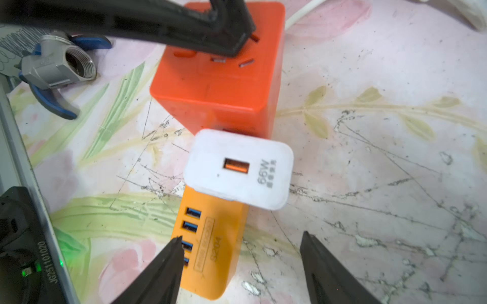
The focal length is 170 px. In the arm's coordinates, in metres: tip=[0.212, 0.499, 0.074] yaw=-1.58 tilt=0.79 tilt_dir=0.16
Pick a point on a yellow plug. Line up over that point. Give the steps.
Yellow plug: at (212, 219)
Spot straight below the gripper: (252, 233)
Offset right in the picture: about -0.021 m
Offset up in the picture: about 0.013 m
Picture right, in the arm's axes = (cos(yaw), sin(yaw)) = (cos(-1.58), sin(-1.58)) = (-0.009, -1.000)
Picture up, in the arm's axes = (-sin(yaw), cos(yaw)) = (1.000, -0.009)
Move = offset right * picture right + offset up * picture up = -0.021 * (-0.009, -1.000) + 0.013 * (1.000, -0.009) = (0.013, 0.021) m
Target = tip + move = (0.212, 0.499) + (0.013, 0.021) = (0.225, 0.520) m
Distance to move = sqrt(0.013^2 + 0.021^2) = 0.025 m
Lined up already (within 0.02 m)? 0.025 >= 0.02, so no
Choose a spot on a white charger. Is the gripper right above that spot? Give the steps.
White charger: at (239, 167)
Spot straight below the gripper: (252, 233)
Offset right in the picture: about 0.003 m
Offset up in the picture: about 0.037 m
Picture right, in the arm's axes = (cos(yaw), sin(yaw)) = (cos(-1.58), sin(-1.58)) = (-0.009, -1.000)
Picture up, in the arm's axes = (-sin(yaw), cos(yaw)) = (1.000, -0.009)
Move = offset right * picture right + offset up * picture up = 0.003 * (-0.009, -1.000) + 0.037 * (1.000, -0.009) = (0.037, -0.003) m
Target = tip + move = (0.212, 0.499) + (0.037, -0.003) = (0.249, 0.496) m
Distance to move = sqrt(0.037^2 + (-0.003)^2) = 0.037 m
Lined up (within 0.02 m)? 0.037 >= 0.02, so no
